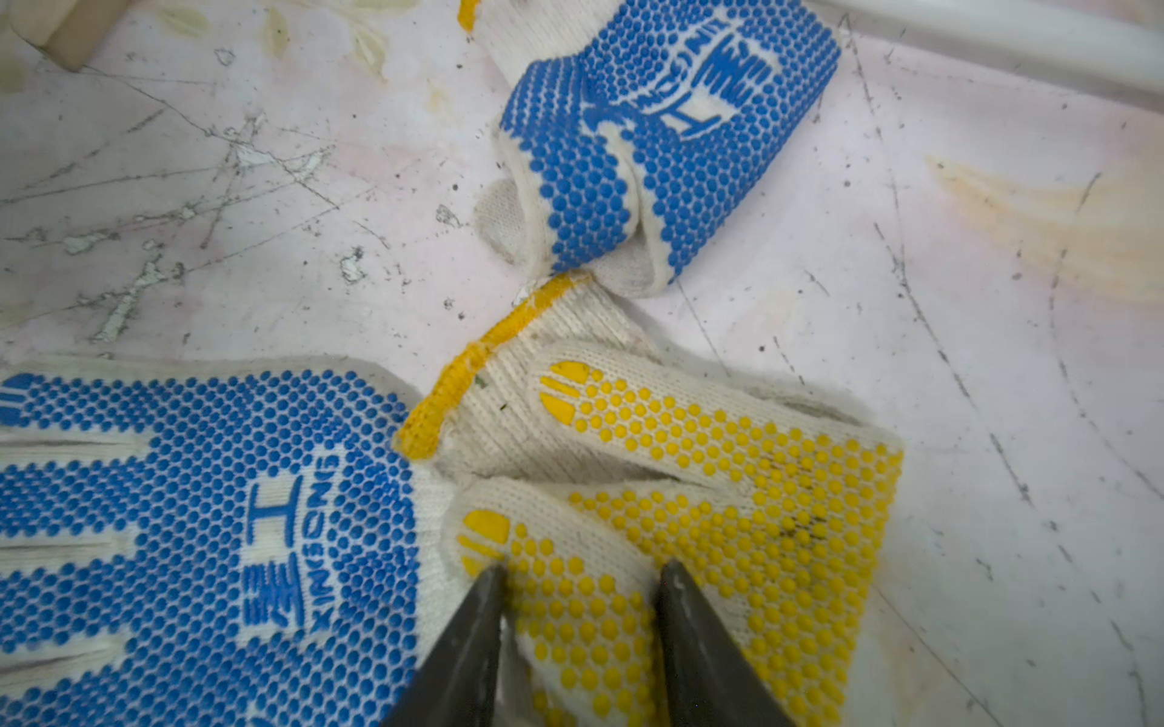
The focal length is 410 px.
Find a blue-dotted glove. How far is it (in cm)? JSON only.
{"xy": [648, 125], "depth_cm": 11.9}
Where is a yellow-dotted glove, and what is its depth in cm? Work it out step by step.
Position in the image: (717, 478)
Opposite edges: (409, 421), (853, 647)
Apparent span = √((853 - 409)² + (647 - 421)²) = 498 px
Physical span ≈ 11.8 cm
Distance from the camera = focal length · physical span / apparent span = 410 · 11.8 / 498 = 9.7 cm
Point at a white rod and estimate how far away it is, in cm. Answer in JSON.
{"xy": [1020, 36], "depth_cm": 13.9}
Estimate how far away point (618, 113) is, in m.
0.12
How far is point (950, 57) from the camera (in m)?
0.15
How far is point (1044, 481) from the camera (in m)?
0.12
